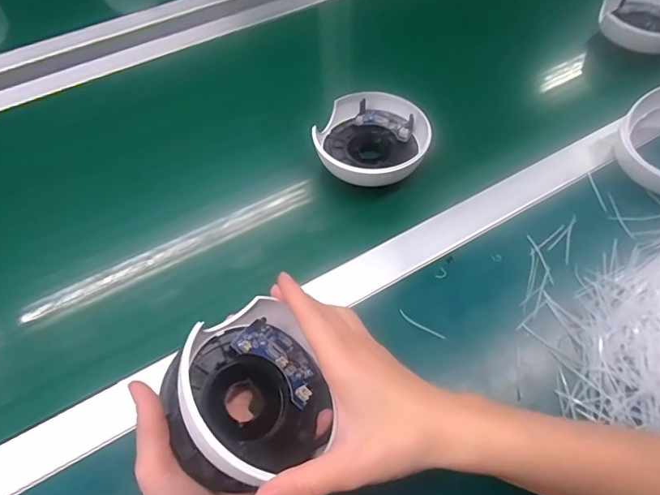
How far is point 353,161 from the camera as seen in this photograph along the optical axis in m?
0.476

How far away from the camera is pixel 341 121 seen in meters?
0.503

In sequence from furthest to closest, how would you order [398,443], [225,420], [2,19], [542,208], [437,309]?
[2,19] > [542,208] > [437,309] > [225,420] > [398,443]

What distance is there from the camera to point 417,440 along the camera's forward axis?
23.4 centimetres

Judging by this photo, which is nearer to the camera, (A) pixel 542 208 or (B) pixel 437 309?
(B) pixel 437 309

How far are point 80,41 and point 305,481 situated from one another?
964 mm

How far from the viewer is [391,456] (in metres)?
0.231

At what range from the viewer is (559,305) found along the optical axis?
0.389 metres

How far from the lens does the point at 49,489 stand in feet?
1.054

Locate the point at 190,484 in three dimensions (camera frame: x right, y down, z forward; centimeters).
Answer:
(-8.0, 13.6, 26.2)

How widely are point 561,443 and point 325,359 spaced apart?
0.137 metres

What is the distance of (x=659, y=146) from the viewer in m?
0.506

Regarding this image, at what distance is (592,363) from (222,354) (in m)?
0.284

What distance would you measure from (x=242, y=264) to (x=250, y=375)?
0.489 feet

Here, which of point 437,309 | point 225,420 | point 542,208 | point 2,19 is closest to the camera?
point 225,420

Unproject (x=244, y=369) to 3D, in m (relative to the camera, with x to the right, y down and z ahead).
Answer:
(-0.058, 0.083, 0.310)

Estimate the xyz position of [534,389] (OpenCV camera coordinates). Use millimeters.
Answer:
(159, 111, 349)

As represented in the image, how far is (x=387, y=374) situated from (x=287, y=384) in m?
0.088

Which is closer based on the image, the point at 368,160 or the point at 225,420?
the point at 225,420

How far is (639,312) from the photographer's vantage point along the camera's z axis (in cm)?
37.3

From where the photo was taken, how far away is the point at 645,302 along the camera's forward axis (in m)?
0.377

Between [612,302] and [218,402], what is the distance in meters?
0.331

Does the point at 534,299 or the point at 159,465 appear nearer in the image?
the point at 159,465
